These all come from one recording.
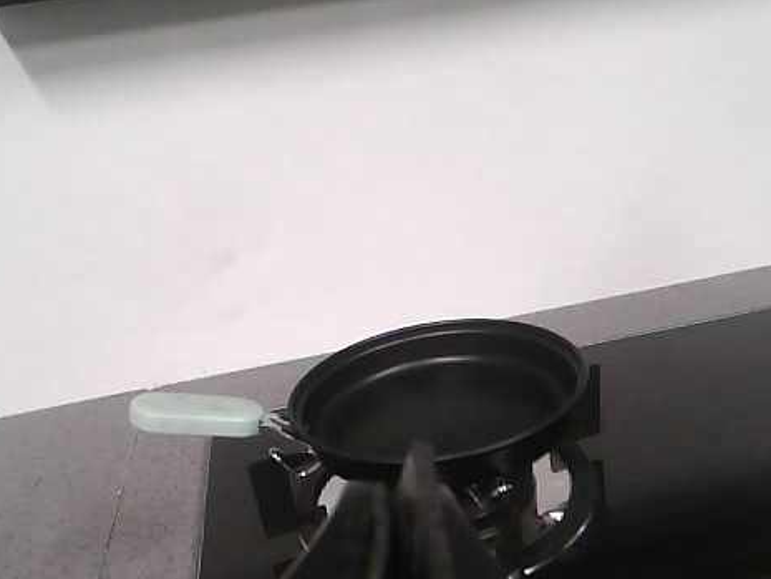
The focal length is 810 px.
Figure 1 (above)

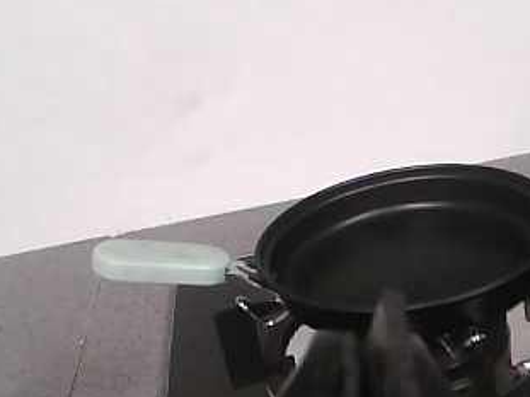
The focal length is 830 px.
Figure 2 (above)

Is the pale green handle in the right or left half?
left
